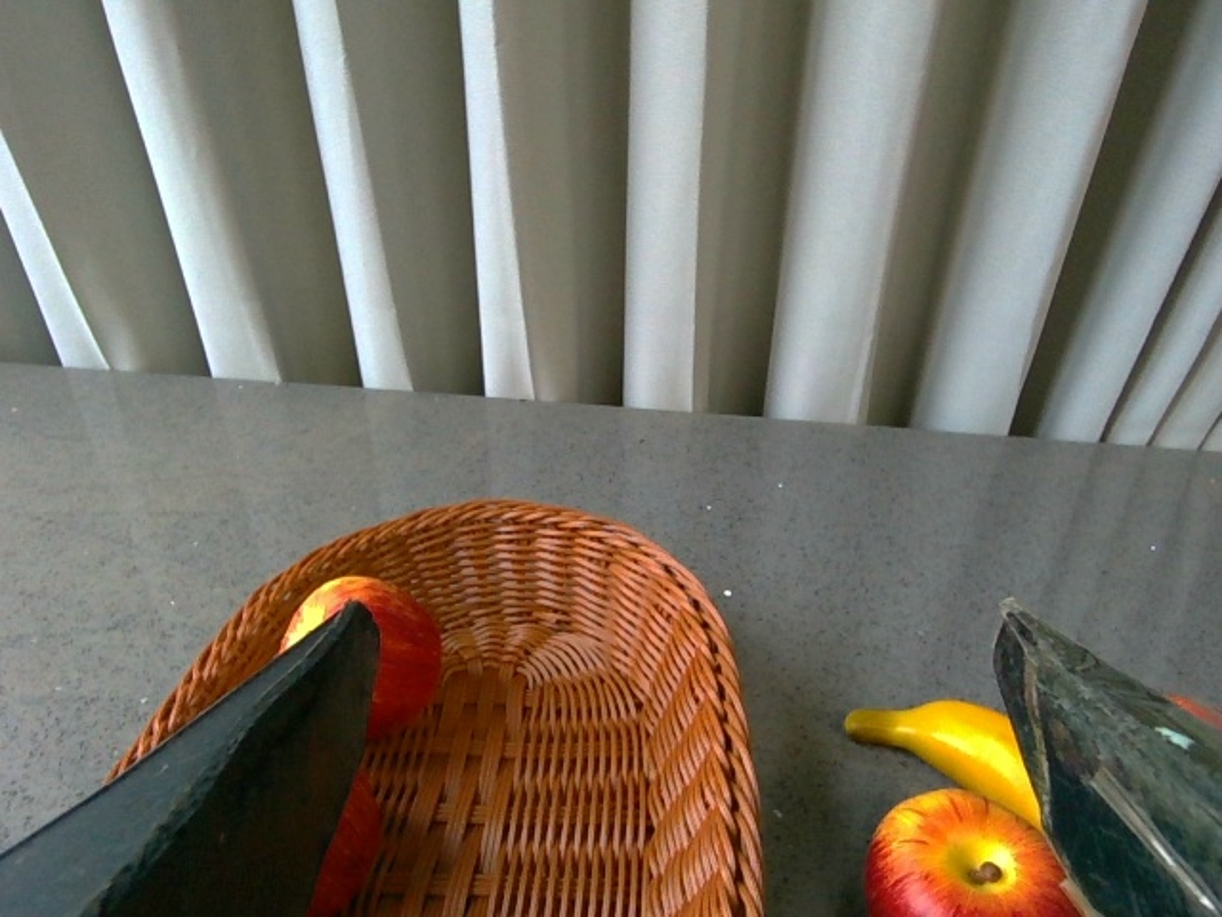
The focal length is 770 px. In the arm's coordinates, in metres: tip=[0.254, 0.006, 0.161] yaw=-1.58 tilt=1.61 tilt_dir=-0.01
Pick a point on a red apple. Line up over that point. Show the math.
Red apple: at (394, 639)
Spot straight below the gripper: below the picture
Offset right in the picture ~ -0.098 m
Offset up in the picture ~ 0.175 m
Picture right, in the arm's axes = (cos(yaw), sin(yaw)) = (cos(-1.58), sin(-1.58)) = (-0.009, -1.000)
Picture up, in the arm's axes = (-sin(yaw), cos(yaw)) = (1.000, -0.009)
Move = offset right * picture right + offset up * picture up = -0.098 * (-0.009, -1.000) + 0.175 * (1.000, -0.009) = (0.176, 0.096) m
New position = tip + move = (0.254, 0.006) + (0.176, 0.096) = (0.430, 0.102) m
Distance to move = sqrt(0.176**2 + 0.096**2) = 0.200 m
Lined up before the move (within 0.02 m)? 0.200 >= 0.02, so no
